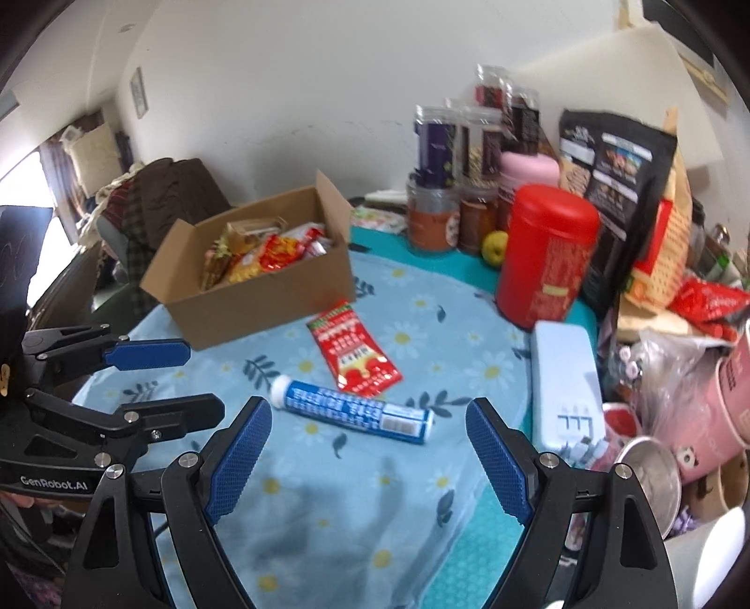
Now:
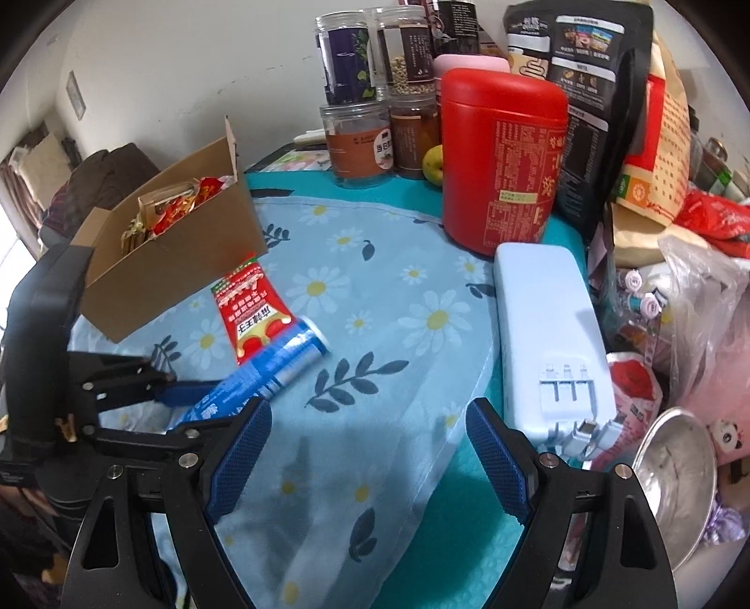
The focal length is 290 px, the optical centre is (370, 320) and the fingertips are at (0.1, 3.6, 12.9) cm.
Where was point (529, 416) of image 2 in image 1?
[549, 437]
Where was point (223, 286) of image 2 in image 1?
[322, 324]
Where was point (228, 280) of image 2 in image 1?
[326, 320]
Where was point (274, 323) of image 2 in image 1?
[372, 360]
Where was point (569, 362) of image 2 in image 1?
[577, 405]
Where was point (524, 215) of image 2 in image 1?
[557, 303]
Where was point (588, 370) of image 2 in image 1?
[589, 411]
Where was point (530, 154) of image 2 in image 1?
[568, 262]
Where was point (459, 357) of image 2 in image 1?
[506, 398]
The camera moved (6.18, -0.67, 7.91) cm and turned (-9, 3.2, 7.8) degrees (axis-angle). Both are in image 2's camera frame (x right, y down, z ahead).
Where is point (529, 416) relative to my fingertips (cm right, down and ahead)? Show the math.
In image 1: (549, 437)
Lens distortion: too large to triangulate
Depth by eye ≈ 12.8 cm
Right of the camera ≈ 8.3 cm
Down from the camera ≈ 5.0 cm
Offset = (right, down, depth) − fingertips = (8.3, 5.0, 12.8) − (0.1, 3.6, 12.9) = (8.2, 1.4, -0.1) cm
Between the fingers? no
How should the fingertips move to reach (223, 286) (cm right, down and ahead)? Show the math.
In image 1: (322, 324)
Lens distortion: too large to triangulate
Depth by eye ≈ 24.6 cm
Right of the camera ≈ -13.8 cm
Down from the camera ≈ -3.1 cm
Offset = (right, down, depth) − fingertips = (-13.8, -3.1, 24.6) − (0.1, 3.6, 12.9) = (-13.9, -6.7, 11.7) cm
Between the fingers? no
